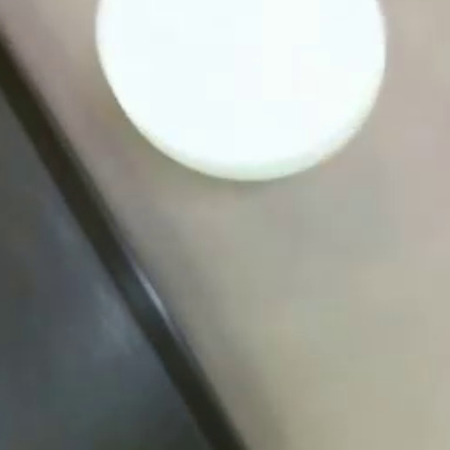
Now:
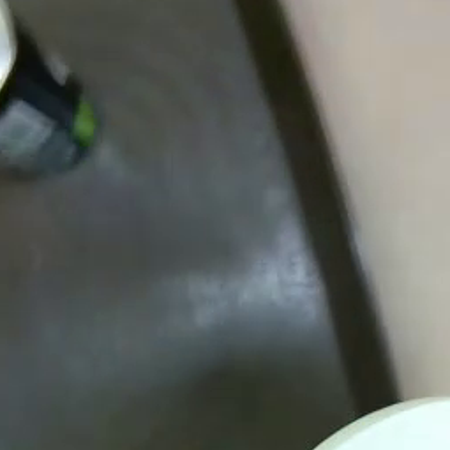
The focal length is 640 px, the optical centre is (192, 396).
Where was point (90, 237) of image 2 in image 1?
out of view
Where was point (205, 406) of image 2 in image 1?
[37, 410]
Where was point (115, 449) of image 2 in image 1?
out of view
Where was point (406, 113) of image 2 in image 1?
hidden
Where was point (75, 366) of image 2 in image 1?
out of view
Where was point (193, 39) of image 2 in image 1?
out of view
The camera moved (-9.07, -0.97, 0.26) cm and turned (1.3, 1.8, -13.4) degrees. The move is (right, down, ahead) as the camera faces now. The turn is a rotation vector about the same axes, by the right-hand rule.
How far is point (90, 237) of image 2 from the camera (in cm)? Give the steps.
Same point in image 1: out of view, so can't triangulate
Estimated depth ≈ 27.7 cm
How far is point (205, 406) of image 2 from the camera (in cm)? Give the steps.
Same point in image 1: (37, 410)
Lens distortion: small
Without the rotation = (37, 410) rotated by (-1.3, -1.8, 13.4) degrees = (15, 386)
Disparity in x = 15 - 205 = -190 px
Pixels from centre = 15 - 192 = -177 px
Depth = (focal length · move right - pixels from centre · move ahead) / disparity = (640 · (-9.07) - (-177) · 0.26) / (-190) = (-5804.8 - (-46.02)) / (-190) = -5758.78 / (-190) = 30.3 cm
